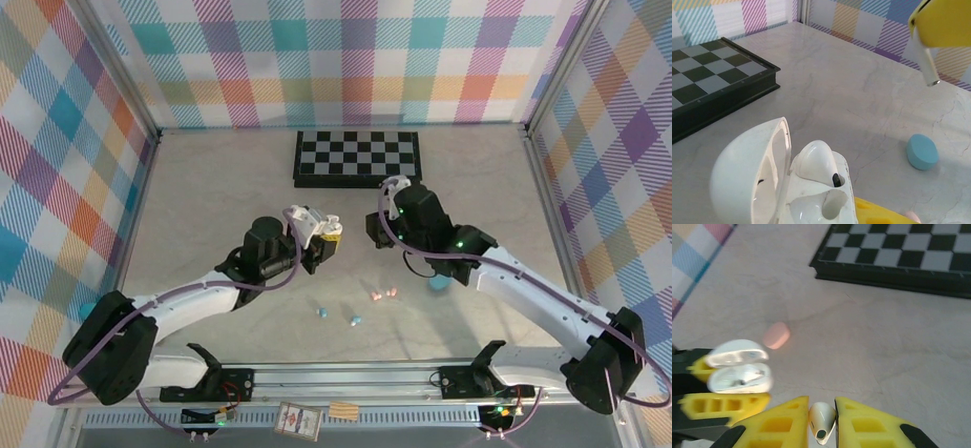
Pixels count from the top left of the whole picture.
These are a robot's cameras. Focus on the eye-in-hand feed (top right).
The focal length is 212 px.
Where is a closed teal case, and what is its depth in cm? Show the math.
Pixel: (922, 152)
Edges: (919, 133), (925, 170)
Size in pixels = √((925 − 919)² + (170 − 133)²) = 37 px
Physical size ≈ 6.1 cm
Distance from the camera = focal length × physical size / size in pixels = 212 × 6.1 / 37 = 35.0 cm
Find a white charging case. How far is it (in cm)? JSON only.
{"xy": [808, 209], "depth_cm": 5.9}
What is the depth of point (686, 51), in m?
0.404
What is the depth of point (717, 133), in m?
0.323
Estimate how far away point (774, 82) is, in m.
0.418
